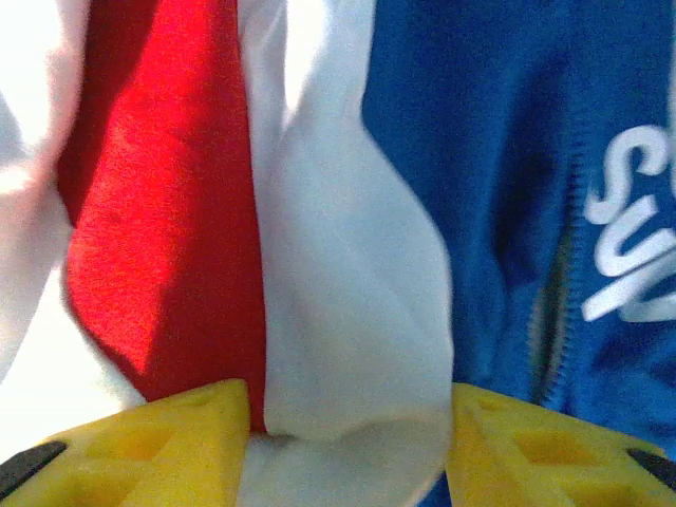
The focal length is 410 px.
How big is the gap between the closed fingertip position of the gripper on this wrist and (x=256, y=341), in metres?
0.025

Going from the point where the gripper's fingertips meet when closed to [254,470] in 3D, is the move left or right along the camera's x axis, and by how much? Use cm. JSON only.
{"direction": "left", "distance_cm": 2.0}

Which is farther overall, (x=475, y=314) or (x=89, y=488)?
(x=475, y=314)

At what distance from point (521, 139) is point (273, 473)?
0.120 m

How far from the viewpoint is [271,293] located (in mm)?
93

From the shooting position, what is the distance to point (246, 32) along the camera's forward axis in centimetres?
9.1

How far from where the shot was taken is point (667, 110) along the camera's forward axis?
166 mm

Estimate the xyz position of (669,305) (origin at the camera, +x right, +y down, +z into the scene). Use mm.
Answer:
(139, 22, 170)

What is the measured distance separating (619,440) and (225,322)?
81 mm

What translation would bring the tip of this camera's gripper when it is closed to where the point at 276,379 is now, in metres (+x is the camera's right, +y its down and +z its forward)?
(-0.015, -0.005, 0.001)

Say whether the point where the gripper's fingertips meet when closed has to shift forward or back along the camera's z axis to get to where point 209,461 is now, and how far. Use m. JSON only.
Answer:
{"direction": "back", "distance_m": 0.023}

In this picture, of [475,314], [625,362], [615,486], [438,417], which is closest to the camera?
[615,486]

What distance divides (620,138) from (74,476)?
0.635ft

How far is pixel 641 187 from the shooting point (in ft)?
0.541

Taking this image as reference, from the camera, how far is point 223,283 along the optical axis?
98mm

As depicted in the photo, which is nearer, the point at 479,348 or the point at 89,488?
the point at 89,488

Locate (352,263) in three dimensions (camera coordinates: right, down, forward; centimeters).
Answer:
(0.3, 0.2, 8.5)

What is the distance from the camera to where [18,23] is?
0.253ft

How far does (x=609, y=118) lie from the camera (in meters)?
0.153

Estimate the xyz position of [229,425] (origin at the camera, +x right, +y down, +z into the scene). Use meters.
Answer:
(-0.021, 0.034, 0.080)

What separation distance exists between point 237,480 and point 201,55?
0.094 m

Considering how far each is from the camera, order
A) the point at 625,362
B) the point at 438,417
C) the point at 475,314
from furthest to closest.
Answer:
1. the point at 625,362
2. the point at 475,314
3. the point at 438,417

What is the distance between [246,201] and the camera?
0.097 meters

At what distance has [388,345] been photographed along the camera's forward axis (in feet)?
0.272

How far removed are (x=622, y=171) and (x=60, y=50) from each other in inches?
7.30

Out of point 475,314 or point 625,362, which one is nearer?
point 475,314

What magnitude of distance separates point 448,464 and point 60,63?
11.4 cm
